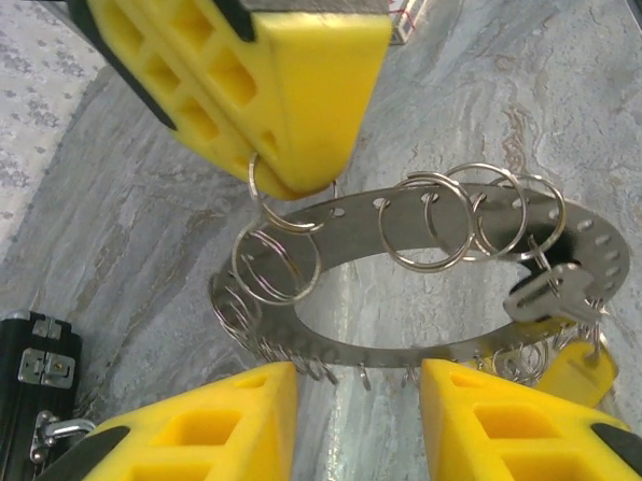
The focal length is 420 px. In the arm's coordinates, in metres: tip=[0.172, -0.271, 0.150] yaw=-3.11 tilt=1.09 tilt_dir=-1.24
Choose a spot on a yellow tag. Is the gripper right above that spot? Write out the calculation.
Yellow tag: at (577, 377)
Going straight down, the gripper lands at: (500, 443)
Offset right in the image ≈ 0.039 m
Offset up in the image ≈ 0.023 m
Image right, in the arm's axes = (cos(yaw), sin(yaw)) = (cos(-3.11), sin(-3.11)) = (-1.000, -0.032)
Image up, in the arm's axes = (-sin(yaw), cos(yaw)) = (0.032, -1.000)
Move = offset right · image right + offset up · image up = 0.039 · (-1.000, -0.032) + 0.023 · (0.032, -1.000) = (-0.038, -0.024) m
New position = tip + move = (0.172, -0.271) + (-0.038, -0.024) = (0.134, -0.295) m
Length of the move = √((-0.038)² + (-0.024)²) = 0.045 m
Lined up (within 0.02 m)? 0.045 ≥ 0.02, so no
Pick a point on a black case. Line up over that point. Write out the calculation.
Black case: at (39, 344)
Going straight down, the gripper lands at: (500, 443)
Offset right in the image ≈ -0.338 m
Offset up in the image ≈ 0.080 m
Image right, in the arm's axes = (cos(yaw), sin(yaw)) = (cos(-3.11), sin(-3.11)) = (-1.000, -0.032)
Image up, in the arm's axes = (-sin(yaw), cos(yaw)) = (0.032, -1.000)
Move = offset right · image right + offset up · image up = -0.338 · (-1.000, -0.032) + 0.080 · (0.032, -1.000) = (0.341, -0.069) m
New position = tip + move = (0.172, -0.271) + (0.341, -0.069) = (0.513, -0.340) m
Length of the move = √(0.341² + (-0.069)²) = 0.348 m
Lined up to begin with (within 0.02 m)? 0.348 ≥ 0.02, so no
